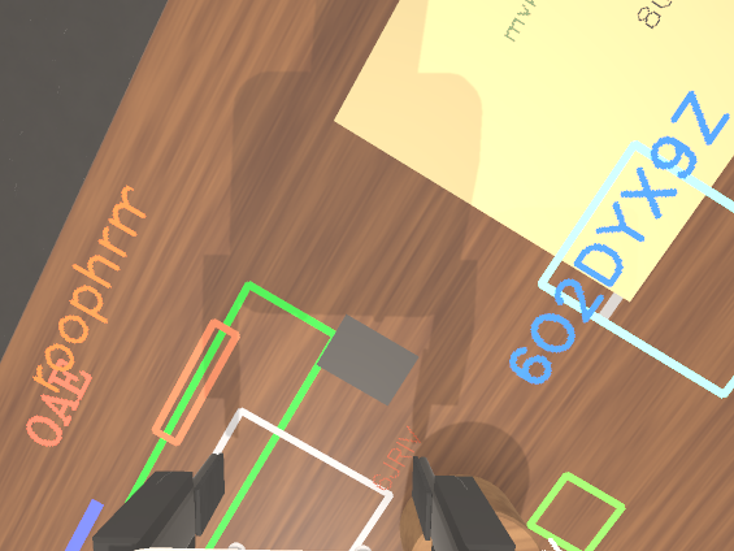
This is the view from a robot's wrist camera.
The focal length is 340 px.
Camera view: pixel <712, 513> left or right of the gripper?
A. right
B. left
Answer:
A. right
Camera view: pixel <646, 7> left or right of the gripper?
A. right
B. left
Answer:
A. right
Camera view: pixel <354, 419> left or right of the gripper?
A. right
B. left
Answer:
A. right
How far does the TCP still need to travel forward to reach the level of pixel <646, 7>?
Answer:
1.2 centimetres.
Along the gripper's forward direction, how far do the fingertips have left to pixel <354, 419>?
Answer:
1.6 centimetres.
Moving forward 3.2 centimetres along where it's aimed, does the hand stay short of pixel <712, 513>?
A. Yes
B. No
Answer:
B. No
